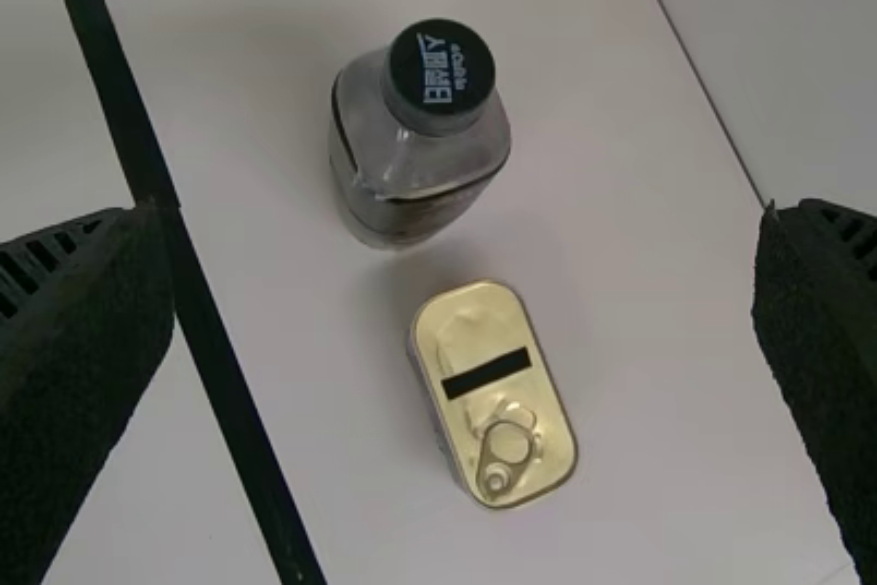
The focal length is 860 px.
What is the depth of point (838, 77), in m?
0.43
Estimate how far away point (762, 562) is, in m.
0.45
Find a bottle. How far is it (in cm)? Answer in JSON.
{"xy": [419, 127], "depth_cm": 30.8}
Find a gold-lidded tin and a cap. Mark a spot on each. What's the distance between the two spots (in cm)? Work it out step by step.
Gold-lidded tin: at (472, 345), depth ≈ 39.9 cm
Cap: at (439, 68), depth ≈ 30.5 cm
Difference in the image plane ≈ 11.8 cm
Depth difference = 39.9 - 30.5 = 9.4 cm
Straight-line distance = √(difference in the image plane² + depth difference²) = √(11.8² + 9.4²) = 15.1 cm
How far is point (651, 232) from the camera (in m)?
0.49
